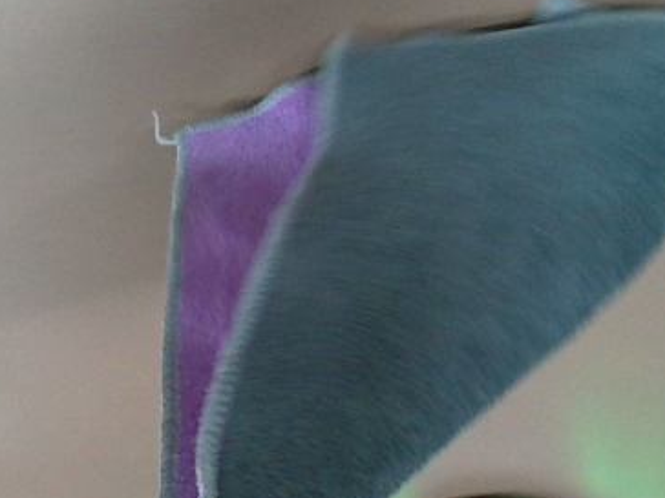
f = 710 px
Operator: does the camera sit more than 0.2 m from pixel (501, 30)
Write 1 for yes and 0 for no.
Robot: 1
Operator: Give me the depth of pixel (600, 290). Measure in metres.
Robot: about 0.263 m
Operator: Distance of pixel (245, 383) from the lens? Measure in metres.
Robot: about 0.181 m
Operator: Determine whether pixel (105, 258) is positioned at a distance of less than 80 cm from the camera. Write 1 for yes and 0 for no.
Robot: 1
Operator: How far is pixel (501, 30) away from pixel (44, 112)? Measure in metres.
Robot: about 0.201 m
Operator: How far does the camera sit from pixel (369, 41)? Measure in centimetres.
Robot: about 28.7 cm
